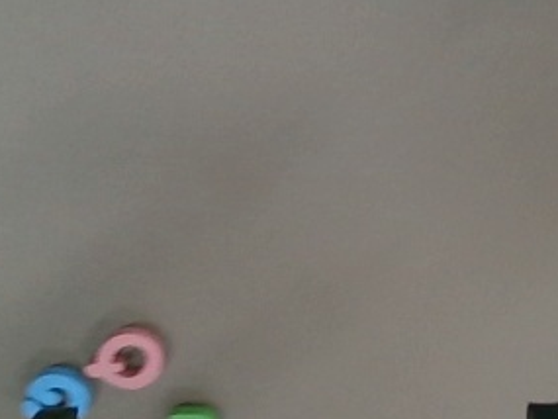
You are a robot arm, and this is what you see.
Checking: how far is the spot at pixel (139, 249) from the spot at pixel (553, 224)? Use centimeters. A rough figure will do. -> 22
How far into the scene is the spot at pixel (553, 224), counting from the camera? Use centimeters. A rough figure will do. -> 41
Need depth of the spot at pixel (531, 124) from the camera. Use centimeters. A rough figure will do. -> 39
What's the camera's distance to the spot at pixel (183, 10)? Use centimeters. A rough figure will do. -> 36
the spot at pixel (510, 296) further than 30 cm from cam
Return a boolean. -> True
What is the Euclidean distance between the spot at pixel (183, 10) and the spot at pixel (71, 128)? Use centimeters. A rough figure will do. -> 8
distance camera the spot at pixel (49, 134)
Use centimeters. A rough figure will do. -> 37
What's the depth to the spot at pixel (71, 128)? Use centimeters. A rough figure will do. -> 37
